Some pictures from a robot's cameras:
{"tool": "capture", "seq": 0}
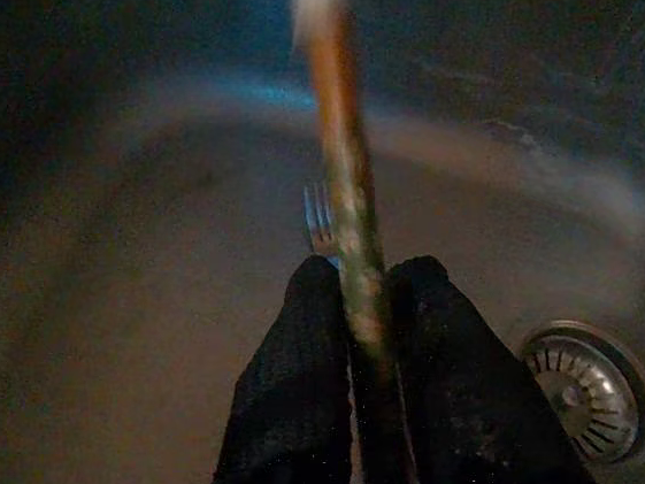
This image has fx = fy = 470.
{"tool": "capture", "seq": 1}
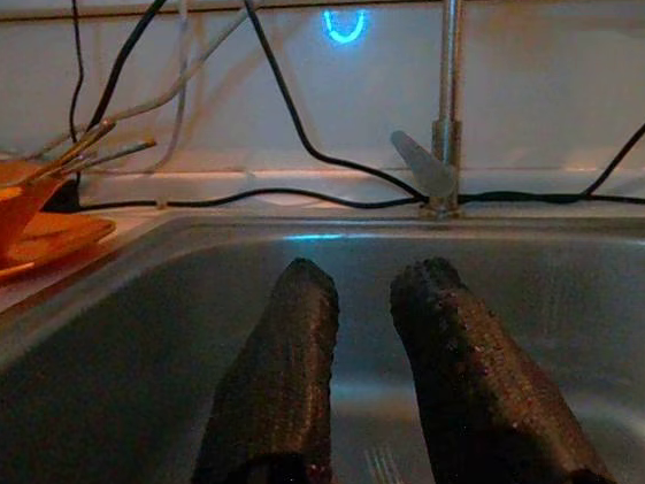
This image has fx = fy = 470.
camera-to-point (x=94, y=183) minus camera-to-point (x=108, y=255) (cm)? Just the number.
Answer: 16.0
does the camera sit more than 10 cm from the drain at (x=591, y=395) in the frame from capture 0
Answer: yes
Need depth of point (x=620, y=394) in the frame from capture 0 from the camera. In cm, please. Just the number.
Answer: 25.9
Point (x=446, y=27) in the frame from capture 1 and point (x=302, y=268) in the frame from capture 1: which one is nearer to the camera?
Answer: point (x=302, y=268) in the frame from capture 1
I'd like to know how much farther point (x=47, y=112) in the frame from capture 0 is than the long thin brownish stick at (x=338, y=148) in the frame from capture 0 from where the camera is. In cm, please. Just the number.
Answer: 17.6
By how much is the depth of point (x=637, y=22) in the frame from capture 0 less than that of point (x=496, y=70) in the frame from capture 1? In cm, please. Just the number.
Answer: 19.3
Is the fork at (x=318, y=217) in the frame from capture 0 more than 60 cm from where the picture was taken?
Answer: no
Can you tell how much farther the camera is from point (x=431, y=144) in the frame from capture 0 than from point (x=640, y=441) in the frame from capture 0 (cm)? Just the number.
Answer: 8.0
